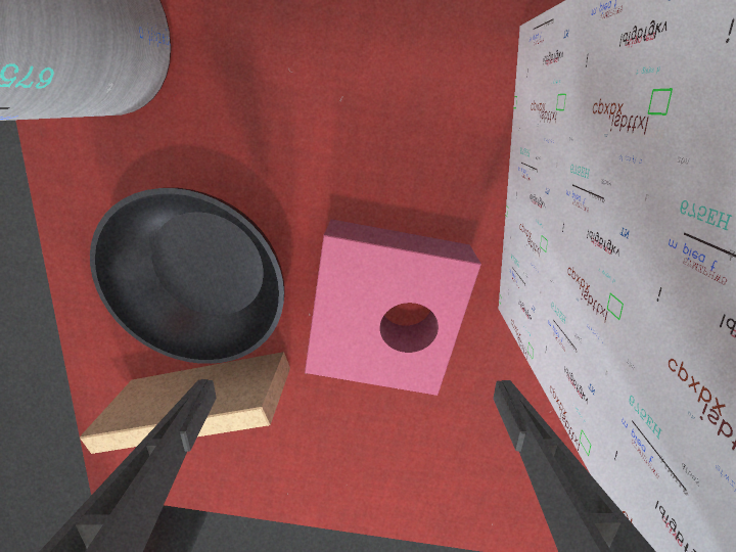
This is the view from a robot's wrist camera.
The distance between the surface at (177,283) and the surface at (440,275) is 156 millimeters.
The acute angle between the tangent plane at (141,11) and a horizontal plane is 90°.
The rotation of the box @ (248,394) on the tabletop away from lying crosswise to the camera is 14°.
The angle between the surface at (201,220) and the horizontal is 0°.
